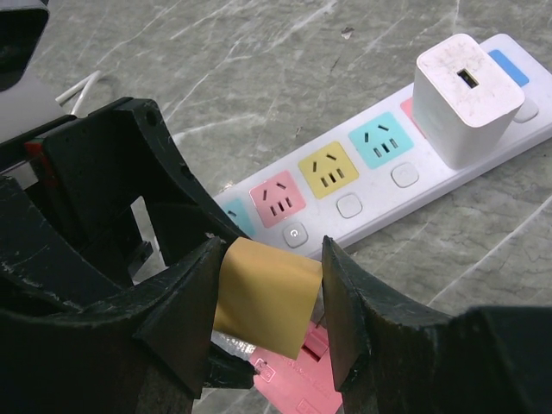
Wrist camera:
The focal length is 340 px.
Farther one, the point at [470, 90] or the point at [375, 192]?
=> From the camera's viewpoint, the farther of the point at [470, 90] and the point at [375, 192] is the point at [375, 192].
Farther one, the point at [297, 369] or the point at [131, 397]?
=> From the camera's viewpoint, the farther of the point at [297, 369] and the point at [131, 397] is the point at [297, 369].
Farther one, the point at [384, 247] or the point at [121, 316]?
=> From the camera's viewpoint, the farther of the point at [384, 247] and the point at [121, 316] is the point at [384, 247].
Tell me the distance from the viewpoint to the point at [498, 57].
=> Along the camera's viewing axis, the point at [498, 57] is 9.1 in out.
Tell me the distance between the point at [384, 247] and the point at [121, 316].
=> Measured point to point, the point at [384, 247] and the point at [121, 316] are 8.2 in apart.
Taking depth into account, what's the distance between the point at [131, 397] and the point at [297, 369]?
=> The 3D distance between the point at [131, 397] and the point at [297, 369] comes to 6.8 in.
